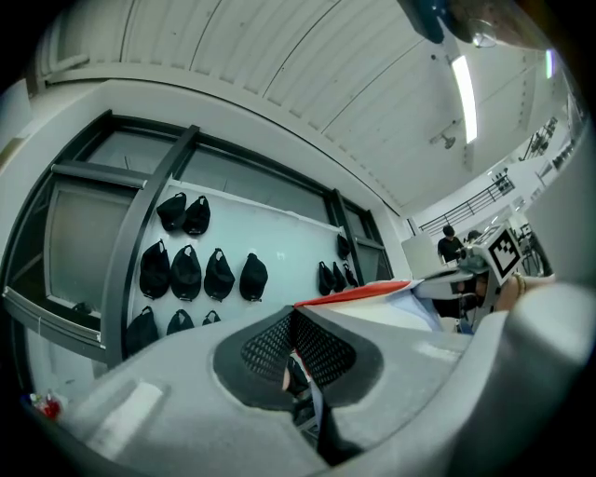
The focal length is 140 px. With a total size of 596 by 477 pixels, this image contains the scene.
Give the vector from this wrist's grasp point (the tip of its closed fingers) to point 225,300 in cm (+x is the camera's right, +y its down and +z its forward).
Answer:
(-36.6, 29.2, 54.6)

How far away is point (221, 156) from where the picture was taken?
3.731 ft

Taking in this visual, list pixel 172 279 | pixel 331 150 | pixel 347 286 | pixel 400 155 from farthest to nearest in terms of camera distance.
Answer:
1. pixel 400 155
2. pixel 331 150
3. pixel 347 286
4. pixel 172 279

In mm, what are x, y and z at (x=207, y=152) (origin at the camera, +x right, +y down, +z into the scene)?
(-799, -760, 1063)

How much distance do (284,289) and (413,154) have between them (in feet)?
8.452

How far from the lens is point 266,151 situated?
1242mm

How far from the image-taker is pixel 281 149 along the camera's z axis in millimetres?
1244

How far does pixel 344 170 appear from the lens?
1583 millimetres

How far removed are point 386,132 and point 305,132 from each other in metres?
1.068

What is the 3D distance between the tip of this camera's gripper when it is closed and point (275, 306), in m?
0.787

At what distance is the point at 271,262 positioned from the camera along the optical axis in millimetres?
911

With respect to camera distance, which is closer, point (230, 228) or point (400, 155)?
point (230, 228)

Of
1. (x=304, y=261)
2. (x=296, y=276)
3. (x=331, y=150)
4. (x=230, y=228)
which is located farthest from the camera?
(x=331, y=150)

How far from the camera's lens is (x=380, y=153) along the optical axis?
1.632 metres

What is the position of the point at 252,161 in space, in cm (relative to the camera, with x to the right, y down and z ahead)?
(-41.0, -72.7, 127.5)

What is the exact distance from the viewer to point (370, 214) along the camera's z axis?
90.75 inches

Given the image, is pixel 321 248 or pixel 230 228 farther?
pixel 321 248

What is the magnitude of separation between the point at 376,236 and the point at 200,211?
236.8 centimetres

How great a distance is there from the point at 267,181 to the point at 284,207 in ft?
1.099

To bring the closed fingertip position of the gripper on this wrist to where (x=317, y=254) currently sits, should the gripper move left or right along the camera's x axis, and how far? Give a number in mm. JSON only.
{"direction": "right", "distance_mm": 187}

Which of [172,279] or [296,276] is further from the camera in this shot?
[296,276]

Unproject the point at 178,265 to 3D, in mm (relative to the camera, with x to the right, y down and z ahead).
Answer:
(-520, 141, 519)

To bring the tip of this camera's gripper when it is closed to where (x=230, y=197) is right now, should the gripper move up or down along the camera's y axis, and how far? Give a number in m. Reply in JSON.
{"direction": "up", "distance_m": 0.324}

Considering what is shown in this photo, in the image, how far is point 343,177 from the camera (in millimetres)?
1643

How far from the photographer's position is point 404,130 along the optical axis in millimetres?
1292

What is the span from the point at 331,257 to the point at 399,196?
250.0 centimetres

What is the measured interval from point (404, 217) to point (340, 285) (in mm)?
3009
